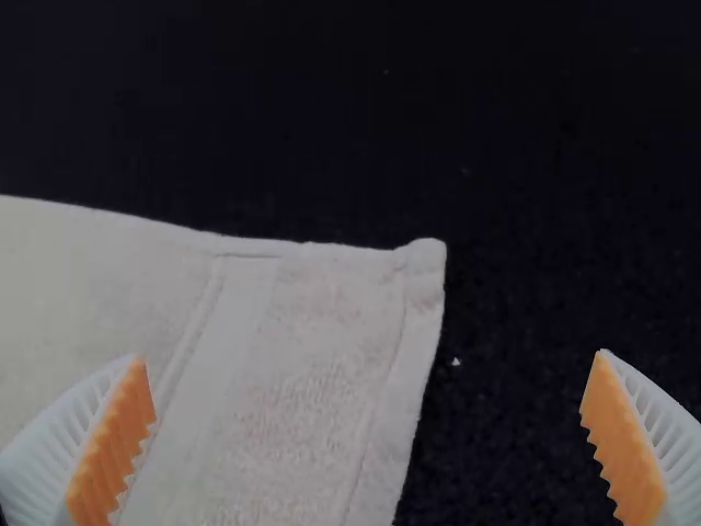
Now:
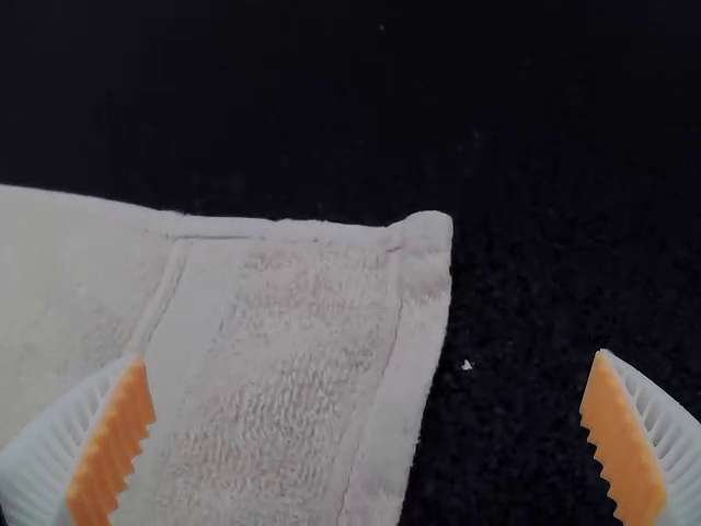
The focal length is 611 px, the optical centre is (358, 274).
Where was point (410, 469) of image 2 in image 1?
[413, 439]
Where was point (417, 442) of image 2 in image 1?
[419, 419]
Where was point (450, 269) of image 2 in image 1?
[444, 285]
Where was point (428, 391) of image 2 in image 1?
[427, 381]
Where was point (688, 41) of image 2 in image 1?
[658, 81]
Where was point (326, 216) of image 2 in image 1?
[342, 240]
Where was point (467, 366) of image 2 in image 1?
[456, 362]
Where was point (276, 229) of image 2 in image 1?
[302, 250]
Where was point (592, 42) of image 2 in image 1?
[570, 85]
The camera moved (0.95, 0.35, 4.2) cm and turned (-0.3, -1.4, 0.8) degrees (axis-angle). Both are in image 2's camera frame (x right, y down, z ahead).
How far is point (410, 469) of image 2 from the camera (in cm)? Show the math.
In image 1: (413, 439)
Lens distortion: too large to triangulate
Depth ≈ 13.5 cm
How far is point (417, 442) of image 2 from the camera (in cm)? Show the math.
In image 1: (419, 419)
Lens distortion: too large to triangulate
Depth ≈ 13.7 cm
